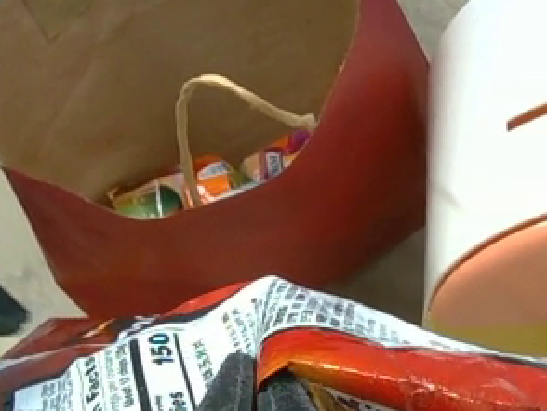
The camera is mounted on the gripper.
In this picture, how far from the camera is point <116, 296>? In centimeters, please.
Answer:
48.1 cm
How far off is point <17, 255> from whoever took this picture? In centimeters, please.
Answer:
72.8 cm
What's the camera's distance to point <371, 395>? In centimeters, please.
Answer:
13.1 cm
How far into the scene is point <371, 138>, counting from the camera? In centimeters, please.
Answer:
42.2 cm
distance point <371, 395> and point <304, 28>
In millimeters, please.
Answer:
513 mm
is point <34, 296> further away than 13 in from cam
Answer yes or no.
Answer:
Yes
